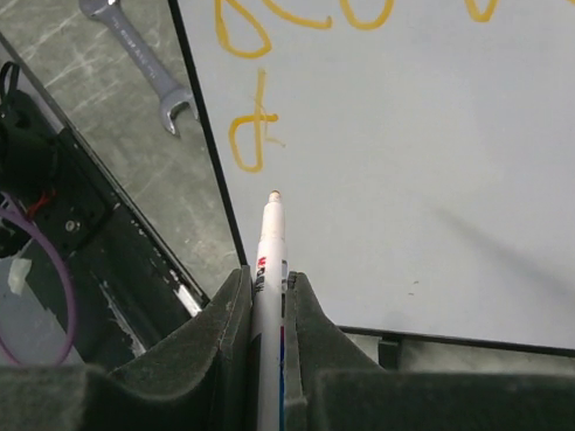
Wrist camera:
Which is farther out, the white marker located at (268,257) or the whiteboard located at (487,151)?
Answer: whiteboard
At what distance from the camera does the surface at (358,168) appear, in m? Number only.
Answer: 0.282
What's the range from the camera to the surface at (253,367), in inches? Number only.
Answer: 4.2
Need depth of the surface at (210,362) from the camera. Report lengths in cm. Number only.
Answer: 8.0
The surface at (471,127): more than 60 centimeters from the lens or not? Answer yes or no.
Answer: no
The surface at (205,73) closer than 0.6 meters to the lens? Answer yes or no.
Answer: yes
